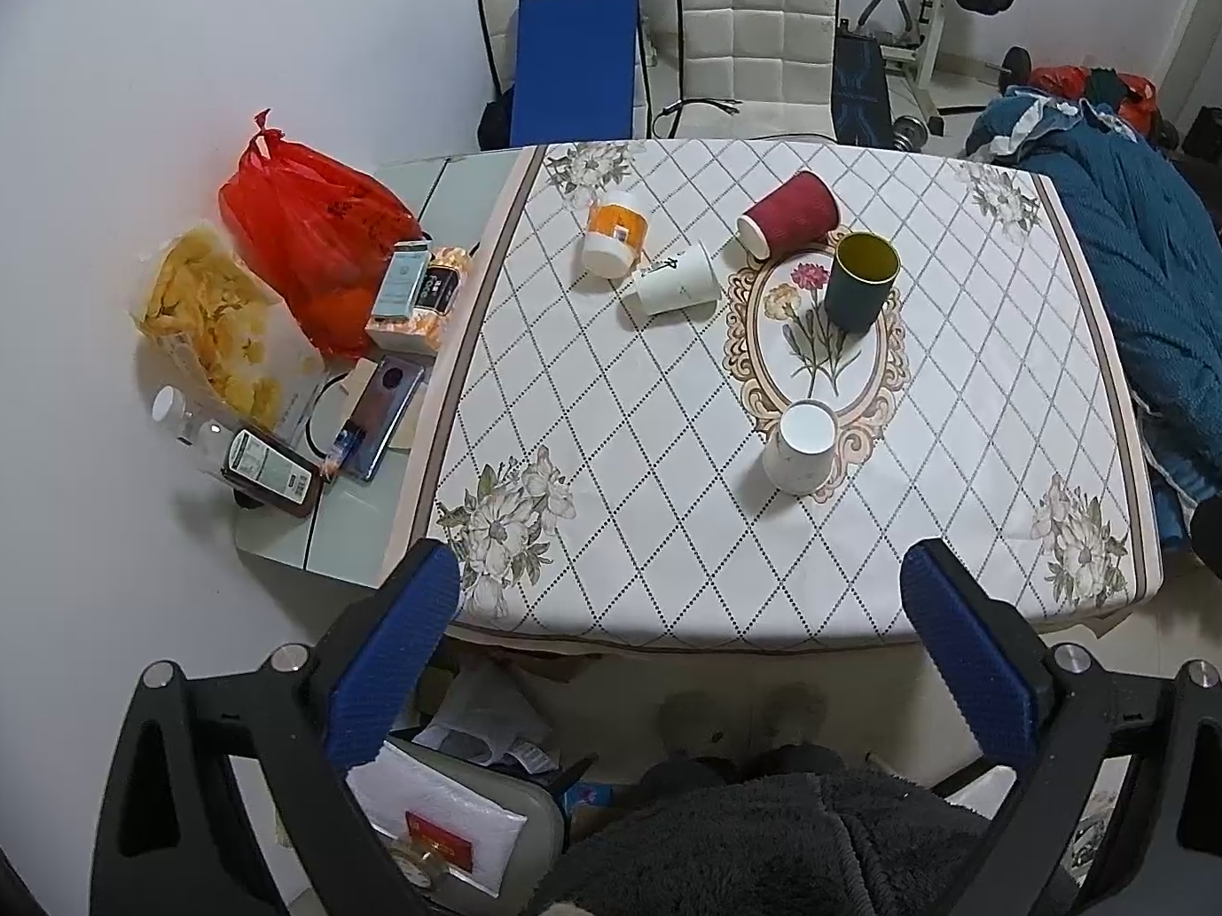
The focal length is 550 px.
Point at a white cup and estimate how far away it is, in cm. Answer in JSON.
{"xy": [798, 455], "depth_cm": 46.3}
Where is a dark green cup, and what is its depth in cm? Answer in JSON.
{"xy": [867, 262], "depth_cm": 55.5}
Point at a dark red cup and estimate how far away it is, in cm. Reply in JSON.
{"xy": [798, 211], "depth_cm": 61.5}
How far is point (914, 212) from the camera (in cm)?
69.7
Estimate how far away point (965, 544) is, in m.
0.485
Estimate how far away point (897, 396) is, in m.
0.568
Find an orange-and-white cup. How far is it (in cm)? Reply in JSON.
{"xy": [616, 230], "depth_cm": 61.7}
